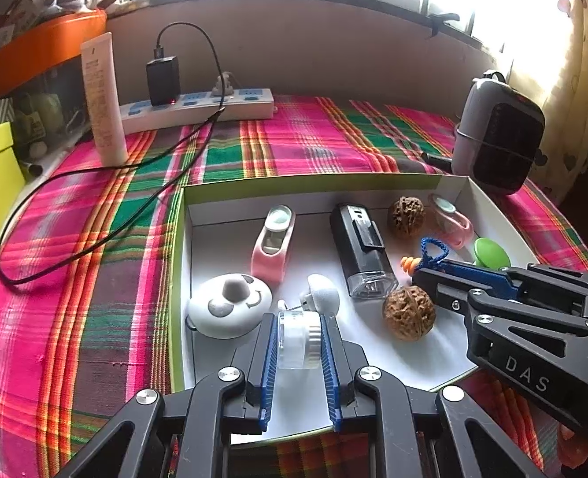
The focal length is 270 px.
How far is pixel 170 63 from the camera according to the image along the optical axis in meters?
0.275

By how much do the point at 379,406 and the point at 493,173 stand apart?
0.297 m

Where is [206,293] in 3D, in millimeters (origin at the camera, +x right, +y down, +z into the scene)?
(-42, 26, 123)

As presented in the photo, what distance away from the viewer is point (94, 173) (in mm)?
233

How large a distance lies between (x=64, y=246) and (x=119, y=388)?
130 millimetres

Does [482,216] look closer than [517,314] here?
No

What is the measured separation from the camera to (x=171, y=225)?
0.603 ft

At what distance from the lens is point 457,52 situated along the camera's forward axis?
432 mm

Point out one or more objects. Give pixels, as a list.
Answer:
- clear cap [296,339]

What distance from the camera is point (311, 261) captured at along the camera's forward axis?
0.557 ft

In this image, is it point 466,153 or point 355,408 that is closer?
point 355,408

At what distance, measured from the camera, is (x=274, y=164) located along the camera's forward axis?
249 mm

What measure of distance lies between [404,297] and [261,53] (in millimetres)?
490

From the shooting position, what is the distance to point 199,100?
324 millimetres

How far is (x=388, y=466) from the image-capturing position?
40 millimetres

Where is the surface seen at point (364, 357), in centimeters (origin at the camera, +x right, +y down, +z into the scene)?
(2.5, 4.1, 8.5)

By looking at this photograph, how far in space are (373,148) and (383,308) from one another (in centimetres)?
22.6

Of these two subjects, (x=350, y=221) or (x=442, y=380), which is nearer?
(x=442, y=380)
